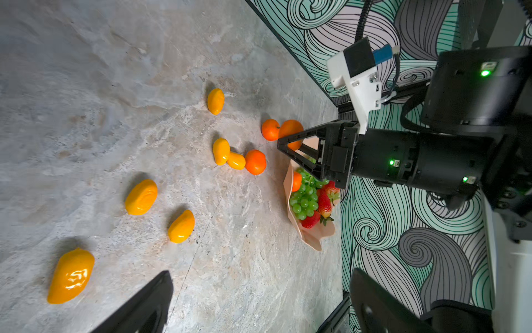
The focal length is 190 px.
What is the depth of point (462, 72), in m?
0.148
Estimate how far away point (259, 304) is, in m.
0.350
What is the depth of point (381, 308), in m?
0.070
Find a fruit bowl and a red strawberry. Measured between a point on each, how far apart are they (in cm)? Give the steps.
Fruit bowl: pixel (311, 235), depth ≈ 44.2 cm
Red strawberry: pixel (324, 201), depth ≈ 44.5 cm
Gap across the image ≈ 8.0 cm
Depth gap = 44.5 − 44.2 = 0.3 cm
Distance = √(gap across the image² + depth gap²) = √(8.0² + 0.3²) = 8.0 cm
